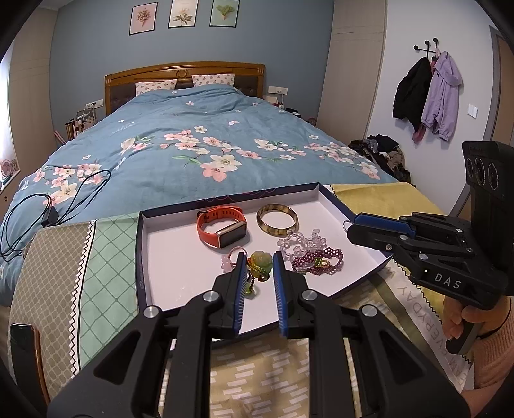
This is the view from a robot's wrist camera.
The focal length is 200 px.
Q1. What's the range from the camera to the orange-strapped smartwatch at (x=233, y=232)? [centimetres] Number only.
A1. 24.1

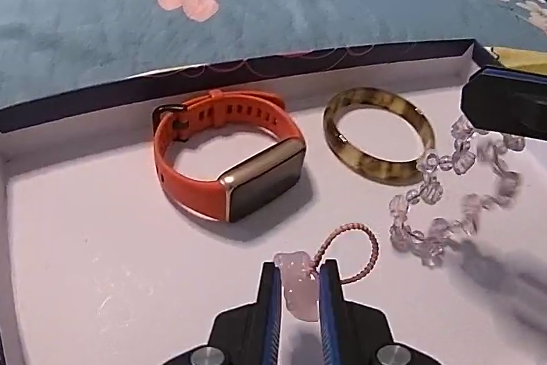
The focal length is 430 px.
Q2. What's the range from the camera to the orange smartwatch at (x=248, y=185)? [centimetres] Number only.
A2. 16.4

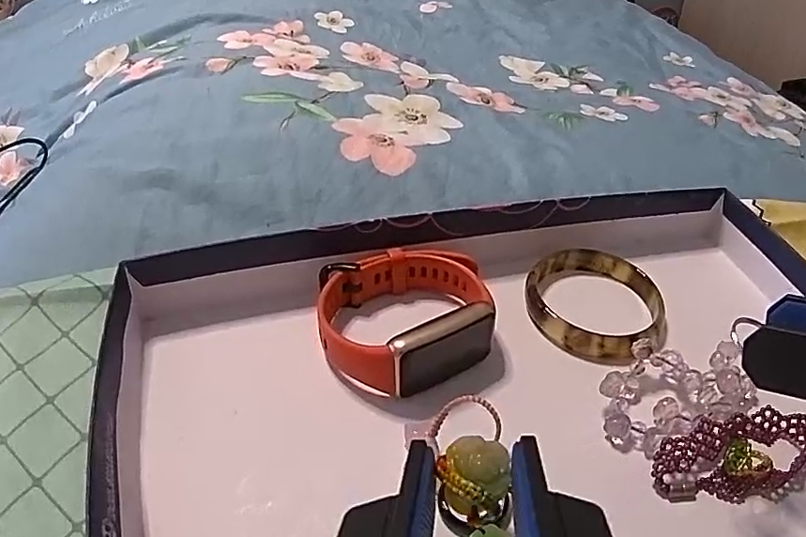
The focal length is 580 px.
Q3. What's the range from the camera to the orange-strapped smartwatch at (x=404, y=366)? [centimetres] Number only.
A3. 19.0

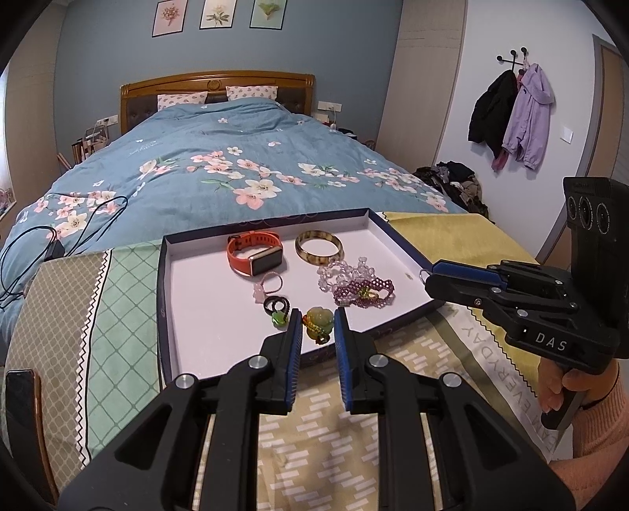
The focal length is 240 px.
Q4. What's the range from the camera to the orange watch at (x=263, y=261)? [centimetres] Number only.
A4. 25.7

